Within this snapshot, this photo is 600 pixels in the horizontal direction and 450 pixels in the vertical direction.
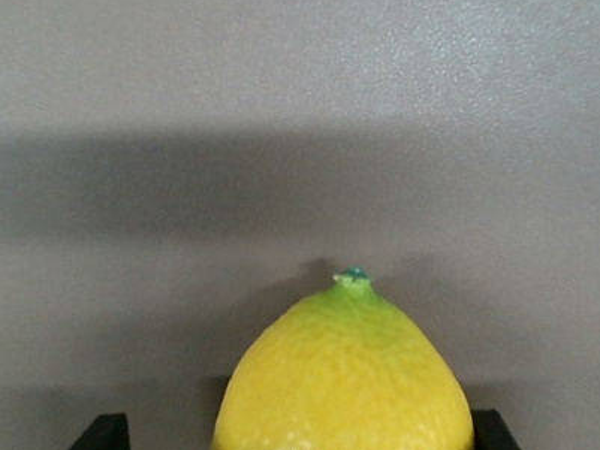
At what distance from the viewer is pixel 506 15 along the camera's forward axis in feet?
0.476

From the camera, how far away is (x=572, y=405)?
0.164 metres

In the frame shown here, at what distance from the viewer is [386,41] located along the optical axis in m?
0.149

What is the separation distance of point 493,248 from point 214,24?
0.096m

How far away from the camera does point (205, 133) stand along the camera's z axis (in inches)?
6.17

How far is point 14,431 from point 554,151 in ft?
0.575

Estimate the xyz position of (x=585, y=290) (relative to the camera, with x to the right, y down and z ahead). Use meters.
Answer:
(0.080, 0.019, 0.157)

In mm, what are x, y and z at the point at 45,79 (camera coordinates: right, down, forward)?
(-67, -39, 157)

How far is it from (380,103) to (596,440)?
11.7 cm

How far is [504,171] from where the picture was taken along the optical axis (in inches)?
6.01

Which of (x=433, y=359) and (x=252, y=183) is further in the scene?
(x=252, y=183)

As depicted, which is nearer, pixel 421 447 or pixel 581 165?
pixel 421 447

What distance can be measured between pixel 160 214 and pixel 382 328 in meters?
0.070

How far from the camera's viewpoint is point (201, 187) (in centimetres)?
16.0

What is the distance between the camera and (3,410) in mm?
177

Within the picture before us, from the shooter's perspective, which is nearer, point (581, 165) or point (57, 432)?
point (581, 165)

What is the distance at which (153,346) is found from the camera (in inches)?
6.68

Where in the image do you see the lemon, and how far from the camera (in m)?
(344, 431), 0.114 m
